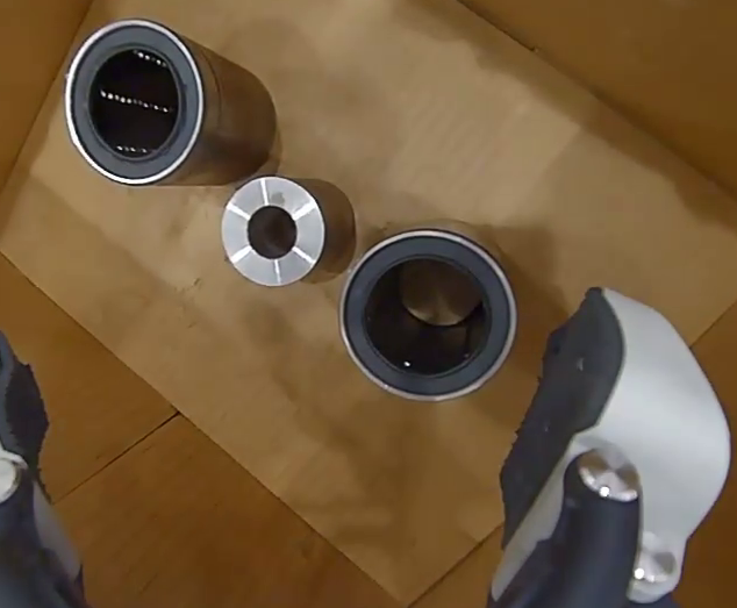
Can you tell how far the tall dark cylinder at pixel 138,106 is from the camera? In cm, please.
19.3 centimetres.

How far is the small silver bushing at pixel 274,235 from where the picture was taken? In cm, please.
19.7 centimetres.

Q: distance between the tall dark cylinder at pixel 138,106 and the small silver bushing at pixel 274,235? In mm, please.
69 millimetres.

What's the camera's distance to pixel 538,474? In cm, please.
9.1 centimetres.

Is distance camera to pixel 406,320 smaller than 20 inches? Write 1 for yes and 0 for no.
1

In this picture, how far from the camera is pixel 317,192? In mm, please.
195 millimetres.

